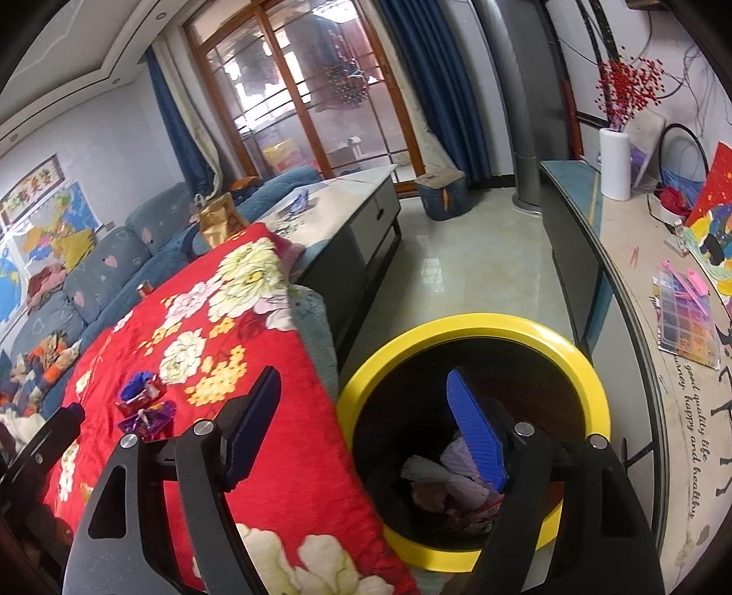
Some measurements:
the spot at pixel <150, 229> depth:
2.138 meters
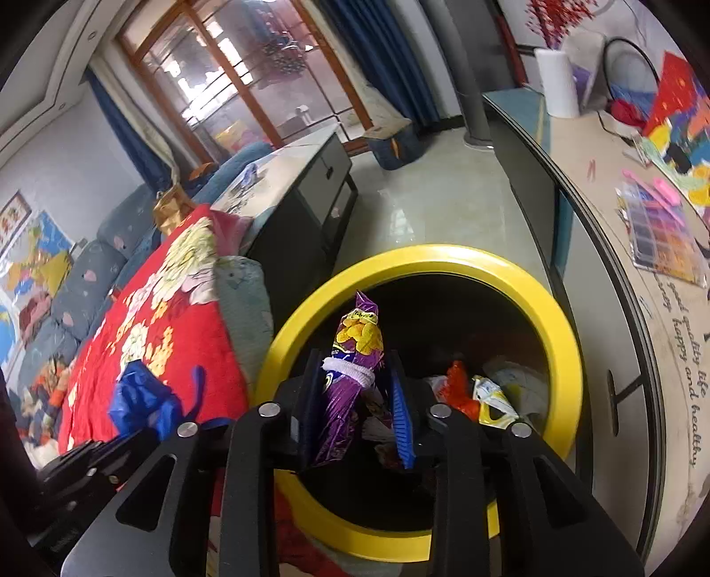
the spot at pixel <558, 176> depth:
0.358 meters
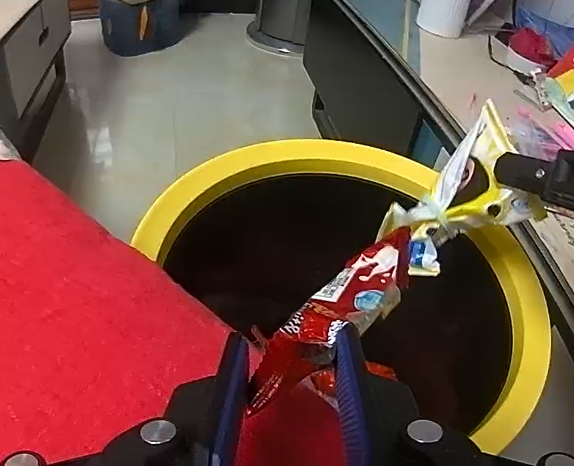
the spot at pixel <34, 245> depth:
0.177 meters
